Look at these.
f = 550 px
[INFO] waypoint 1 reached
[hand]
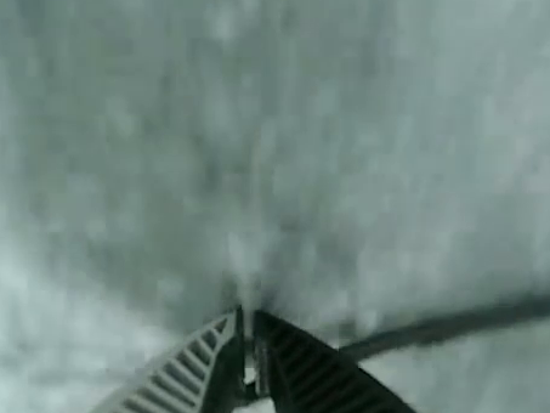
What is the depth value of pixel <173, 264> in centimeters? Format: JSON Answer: {"estimate_cm": 13.6}
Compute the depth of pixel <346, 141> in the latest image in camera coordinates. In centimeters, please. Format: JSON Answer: {"estimate_cm": 11.6}
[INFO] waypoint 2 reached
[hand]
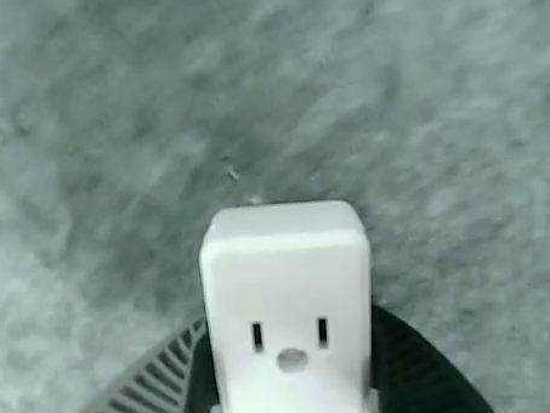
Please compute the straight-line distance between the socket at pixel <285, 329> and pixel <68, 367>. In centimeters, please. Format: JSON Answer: {"estimate_cm": 6.1}
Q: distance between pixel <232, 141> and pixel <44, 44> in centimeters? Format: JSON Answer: {"estimate_cm": 3.7}
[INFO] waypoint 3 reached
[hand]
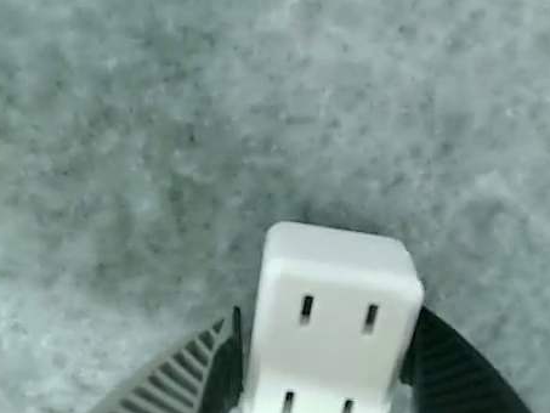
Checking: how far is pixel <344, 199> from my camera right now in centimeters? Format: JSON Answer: {"estimate_cm": 11.5}
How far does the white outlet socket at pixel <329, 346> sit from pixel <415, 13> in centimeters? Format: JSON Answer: {"estimate_cm": 6.3}
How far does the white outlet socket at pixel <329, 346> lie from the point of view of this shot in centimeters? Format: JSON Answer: {"estimate_cm": 10.2}
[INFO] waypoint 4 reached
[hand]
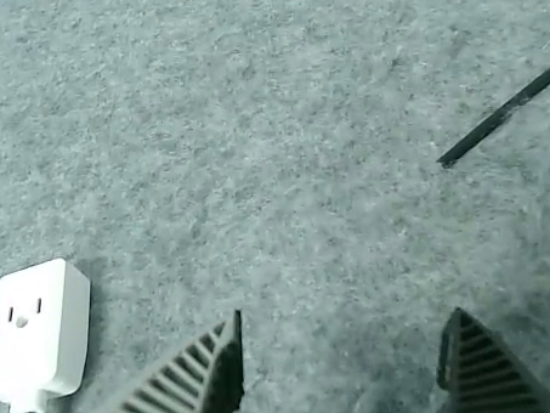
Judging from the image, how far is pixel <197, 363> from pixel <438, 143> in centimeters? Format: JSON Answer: {"estimate_cm": 12.2}
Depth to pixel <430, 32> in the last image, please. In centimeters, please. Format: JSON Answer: {"estimate_cm": 21.3}
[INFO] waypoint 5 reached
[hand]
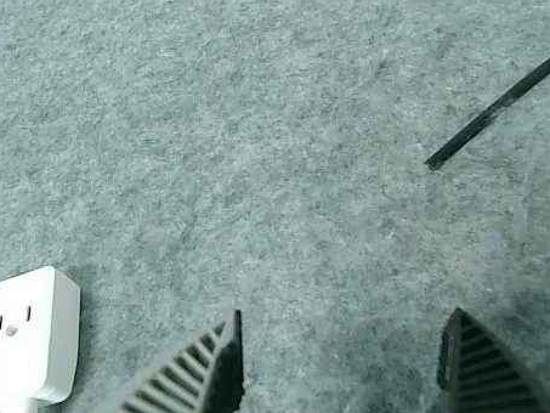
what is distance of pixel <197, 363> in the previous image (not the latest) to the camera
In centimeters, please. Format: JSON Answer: {"estimate_cm": 10.6}
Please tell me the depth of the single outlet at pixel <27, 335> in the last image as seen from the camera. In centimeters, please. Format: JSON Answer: {"estimate_cm": 17.7}
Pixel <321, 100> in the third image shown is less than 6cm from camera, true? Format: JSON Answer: {"estimate": false}
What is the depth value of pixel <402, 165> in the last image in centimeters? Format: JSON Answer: {"estimate_cm": 19.0}
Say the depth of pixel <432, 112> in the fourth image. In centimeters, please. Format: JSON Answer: {"estimate_cm": 19.6}
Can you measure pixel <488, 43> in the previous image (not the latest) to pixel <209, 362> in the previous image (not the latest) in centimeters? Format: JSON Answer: {"estimate_cm": 16.1}
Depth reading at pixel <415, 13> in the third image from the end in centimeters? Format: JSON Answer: {"estimate_cm": 10.0}
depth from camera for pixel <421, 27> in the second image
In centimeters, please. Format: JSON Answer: {"estimate_cm": 9.7}
